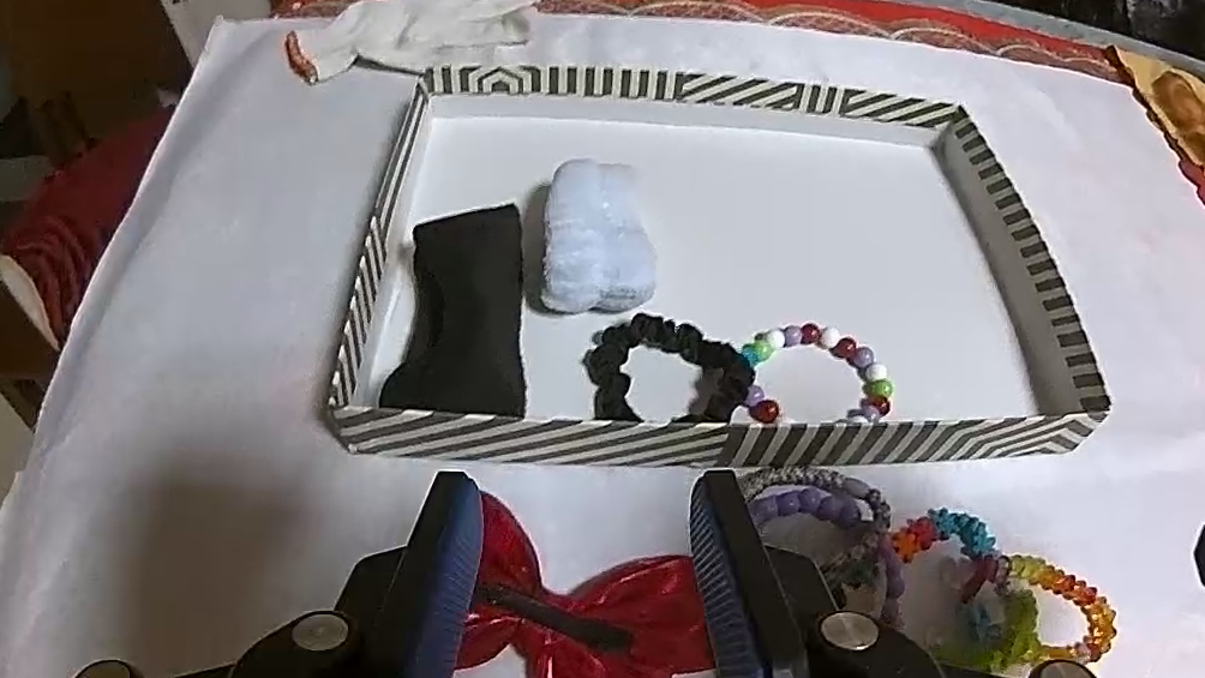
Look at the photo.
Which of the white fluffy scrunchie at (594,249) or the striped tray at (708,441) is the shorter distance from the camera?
striped tray
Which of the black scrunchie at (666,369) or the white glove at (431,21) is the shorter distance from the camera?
black scrunchie
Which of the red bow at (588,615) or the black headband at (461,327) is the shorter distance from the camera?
red bow
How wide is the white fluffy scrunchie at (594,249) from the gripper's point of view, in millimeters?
46
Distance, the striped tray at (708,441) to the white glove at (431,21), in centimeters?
37.0
